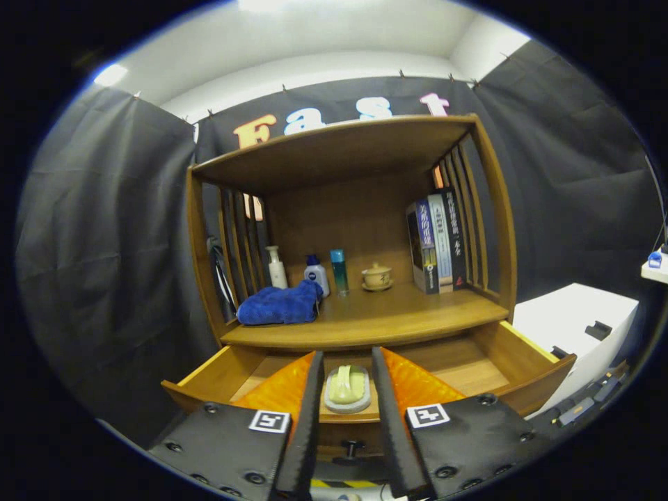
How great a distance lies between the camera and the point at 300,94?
1182 millimetres

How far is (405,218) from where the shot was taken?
0.68m

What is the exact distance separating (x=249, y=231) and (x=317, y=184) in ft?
0.91

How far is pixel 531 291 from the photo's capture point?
967 millimetres

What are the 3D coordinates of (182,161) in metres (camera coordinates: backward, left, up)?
(-1.071, 0.978, 0.653)

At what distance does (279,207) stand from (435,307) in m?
0.60

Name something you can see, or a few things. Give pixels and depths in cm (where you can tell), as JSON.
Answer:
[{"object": "countertop", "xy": [394, 316], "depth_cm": 42.9}, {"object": "white-and-blue bottle", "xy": [316, 273], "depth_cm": 65.3}, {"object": "blue towel", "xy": [279, 306], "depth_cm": 45.0}, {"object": "white pump bottle", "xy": [275, 268], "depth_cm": 66.7}, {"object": "white box", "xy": [578, 320]}, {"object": "lidded teacup", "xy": [376, 276], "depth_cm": 61.8}]

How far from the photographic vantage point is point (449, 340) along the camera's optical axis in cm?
43.9

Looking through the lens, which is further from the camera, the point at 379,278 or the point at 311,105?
the point at 311,105

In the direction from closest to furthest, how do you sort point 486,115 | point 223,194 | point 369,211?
point 223,194 → point 369,211 → point 486,115

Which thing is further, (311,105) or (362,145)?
(311,105)

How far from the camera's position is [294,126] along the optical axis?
117.7cm

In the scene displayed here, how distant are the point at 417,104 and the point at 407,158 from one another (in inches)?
41.68

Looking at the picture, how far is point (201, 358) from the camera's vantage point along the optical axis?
90.2cm

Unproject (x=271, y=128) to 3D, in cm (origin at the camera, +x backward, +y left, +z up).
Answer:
(-119.6, 41.6, 89.9)

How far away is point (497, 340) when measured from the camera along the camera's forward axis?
29.8cm

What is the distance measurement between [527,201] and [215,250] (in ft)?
6.27

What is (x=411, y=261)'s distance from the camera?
2.225ft
